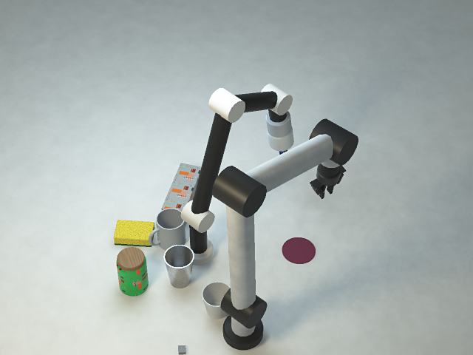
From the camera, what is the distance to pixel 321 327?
2.471m

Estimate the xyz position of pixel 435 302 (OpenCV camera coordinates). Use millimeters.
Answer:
(571, 357, 2536)

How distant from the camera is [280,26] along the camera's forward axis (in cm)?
345.0

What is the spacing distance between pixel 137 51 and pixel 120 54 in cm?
6.5

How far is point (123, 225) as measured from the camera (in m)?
2.680

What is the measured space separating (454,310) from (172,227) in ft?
2.845

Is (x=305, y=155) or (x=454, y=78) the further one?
(x=454, y=78)

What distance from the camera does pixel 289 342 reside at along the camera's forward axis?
95.83 inches

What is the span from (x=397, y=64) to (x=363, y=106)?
28.0cm

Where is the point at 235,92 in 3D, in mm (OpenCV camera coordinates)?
(-4, -303, 3169)

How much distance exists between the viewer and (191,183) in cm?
275.2

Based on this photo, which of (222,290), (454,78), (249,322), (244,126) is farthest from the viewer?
(454,78)

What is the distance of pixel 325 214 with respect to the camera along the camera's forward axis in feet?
9.071

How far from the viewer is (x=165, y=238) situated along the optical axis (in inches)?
103.00

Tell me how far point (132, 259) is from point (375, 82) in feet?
4.049

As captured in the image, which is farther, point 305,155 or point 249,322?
point 249,322

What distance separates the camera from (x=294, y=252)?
2.652 metres
